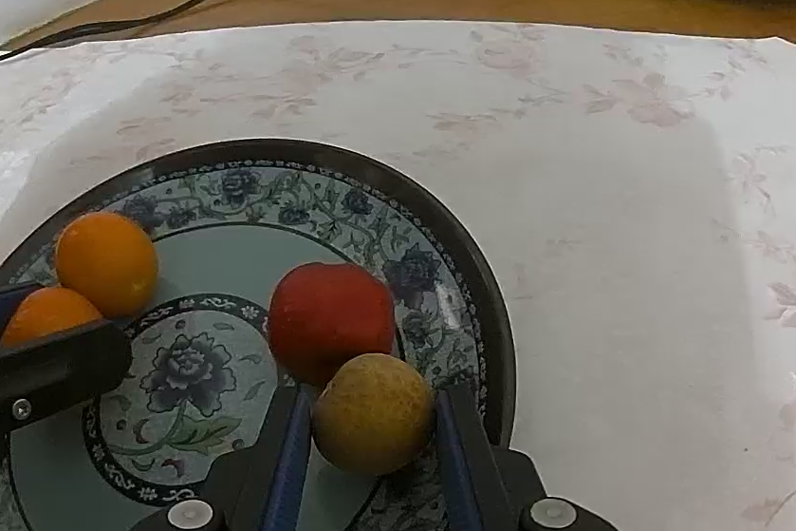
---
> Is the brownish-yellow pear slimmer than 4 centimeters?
Yes.
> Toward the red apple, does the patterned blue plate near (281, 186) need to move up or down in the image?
Down.
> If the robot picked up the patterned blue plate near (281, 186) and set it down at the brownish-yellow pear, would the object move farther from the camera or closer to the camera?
Closer.
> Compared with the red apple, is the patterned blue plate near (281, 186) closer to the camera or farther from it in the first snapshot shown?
Farther.
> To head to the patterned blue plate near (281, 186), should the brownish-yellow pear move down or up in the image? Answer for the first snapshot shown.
Up.
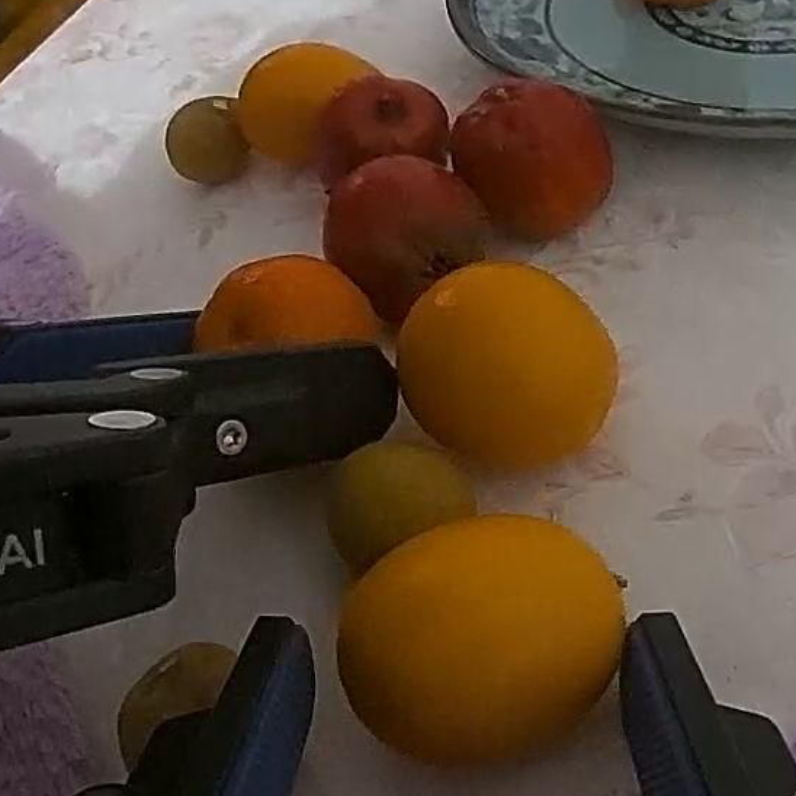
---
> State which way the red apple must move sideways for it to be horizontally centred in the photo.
Left.
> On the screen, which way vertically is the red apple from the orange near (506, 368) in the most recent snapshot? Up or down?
Up.
